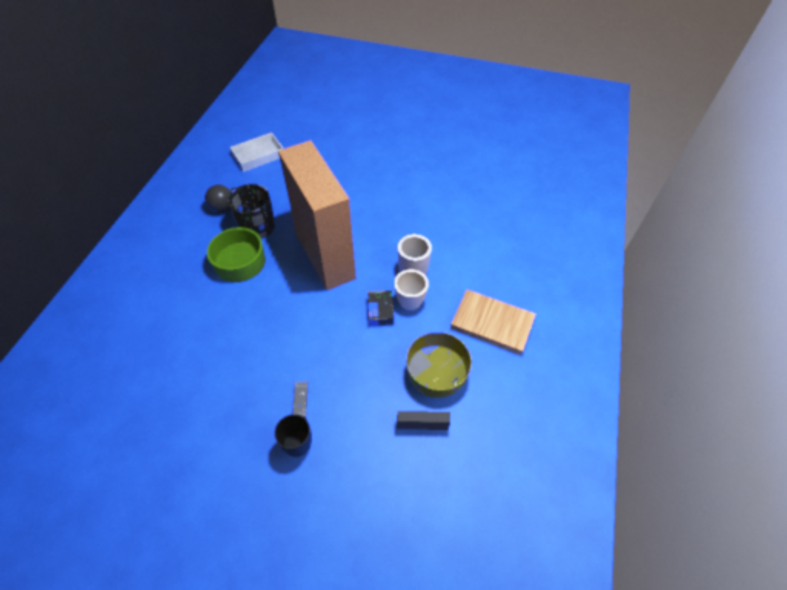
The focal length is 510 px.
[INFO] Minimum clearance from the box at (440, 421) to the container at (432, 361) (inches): 1.2
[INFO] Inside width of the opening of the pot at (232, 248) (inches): 3.7
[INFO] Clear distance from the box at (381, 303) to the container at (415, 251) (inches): 1.7
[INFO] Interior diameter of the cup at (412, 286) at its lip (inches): 2.0
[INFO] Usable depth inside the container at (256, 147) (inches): 0.8
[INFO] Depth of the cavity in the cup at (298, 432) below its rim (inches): 2.0
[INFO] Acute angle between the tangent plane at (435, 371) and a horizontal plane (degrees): 0
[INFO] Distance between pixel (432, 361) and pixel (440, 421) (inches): 4.6
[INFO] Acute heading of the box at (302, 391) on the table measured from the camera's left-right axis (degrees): 88
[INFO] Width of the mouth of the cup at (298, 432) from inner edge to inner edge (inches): 1.9
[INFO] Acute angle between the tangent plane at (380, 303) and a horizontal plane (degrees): 0
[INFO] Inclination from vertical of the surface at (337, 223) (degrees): 0
